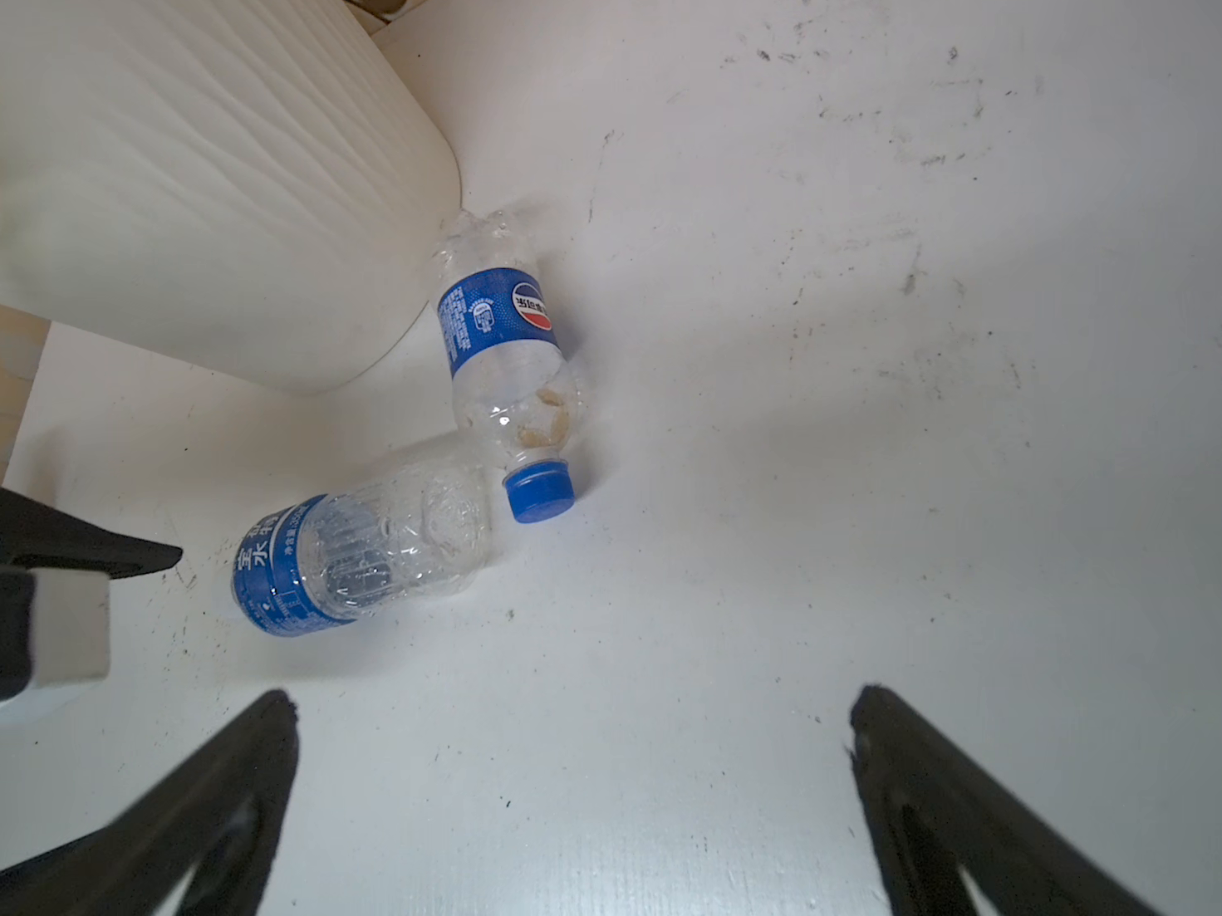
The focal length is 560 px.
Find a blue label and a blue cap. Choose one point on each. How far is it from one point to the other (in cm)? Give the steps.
Blue label: pixel (493, 308), depth ≈ 26.9 cm
Blue cap: pixel (537, 485), depth ≈ 25.4 cm
Gap in the image plane ≈ 8.1 cm
Depth gap = 26.9 - 25.4 = 1.5 cm
Straight-line distance = √(gap in the image plane² + depth gap²) = √(8.1² + 1.5²) = 8.2 cm
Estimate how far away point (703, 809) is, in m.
0.219
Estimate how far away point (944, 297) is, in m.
0.238
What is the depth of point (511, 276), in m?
0.279
